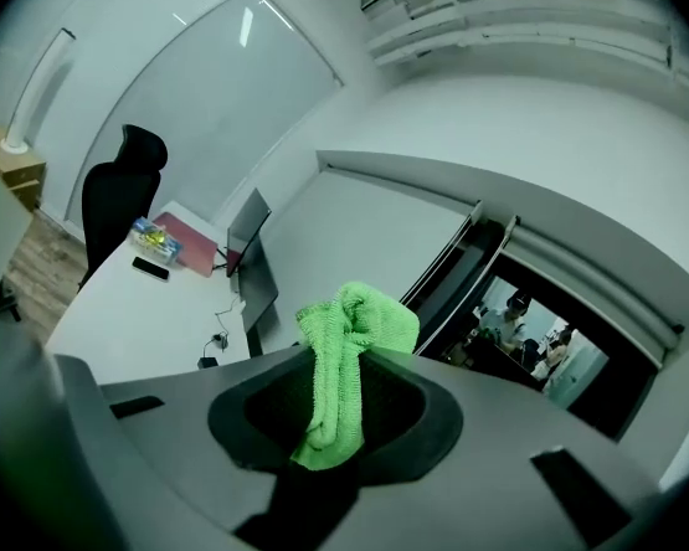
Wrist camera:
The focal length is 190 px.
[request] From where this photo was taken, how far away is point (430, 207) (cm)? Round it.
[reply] Its depth is about 70 cm.
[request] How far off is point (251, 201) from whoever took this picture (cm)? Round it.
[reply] Close to 105 cm.
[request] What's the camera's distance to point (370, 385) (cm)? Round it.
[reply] Roughly 10 cm.
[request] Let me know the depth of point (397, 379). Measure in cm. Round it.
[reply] Estimated at 8 cm.
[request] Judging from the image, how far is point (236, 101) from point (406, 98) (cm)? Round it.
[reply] Somewhere around 124 cm.
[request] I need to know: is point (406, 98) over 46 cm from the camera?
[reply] Yes
